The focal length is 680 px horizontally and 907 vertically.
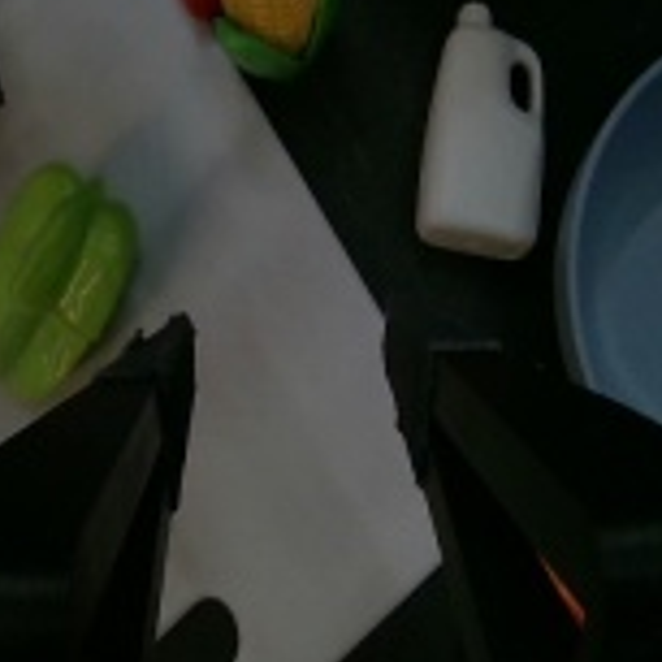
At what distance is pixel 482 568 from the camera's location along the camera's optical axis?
0.380 ft

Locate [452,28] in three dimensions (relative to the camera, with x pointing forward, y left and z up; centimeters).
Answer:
(25.9, -4.6, 8.6)

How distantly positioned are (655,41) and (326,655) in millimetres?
203

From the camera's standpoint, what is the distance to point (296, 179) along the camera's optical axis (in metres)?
0.26

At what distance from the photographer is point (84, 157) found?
0.862ft

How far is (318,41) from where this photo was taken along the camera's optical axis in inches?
9.25

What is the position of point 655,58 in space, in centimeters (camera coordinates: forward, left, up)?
(25.4, -11.7, 7.4)

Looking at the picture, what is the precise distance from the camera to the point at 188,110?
0.26 m

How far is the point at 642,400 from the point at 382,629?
107mm

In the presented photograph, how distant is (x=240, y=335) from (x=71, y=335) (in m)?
0.06

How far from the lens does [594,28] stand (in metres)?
0.26

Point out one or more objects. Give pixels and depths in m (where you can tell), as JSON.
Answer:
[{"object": "small white bottle", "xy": [473, 136], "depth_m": 0.236}, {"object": "starfruit", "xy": [62, 274]}]

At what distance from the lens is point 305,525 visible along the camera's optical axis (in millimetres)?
249

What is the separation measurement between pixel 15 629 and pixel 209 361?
18.7 centimetres

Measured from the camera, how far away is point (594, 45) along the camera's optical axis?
0.836 feet
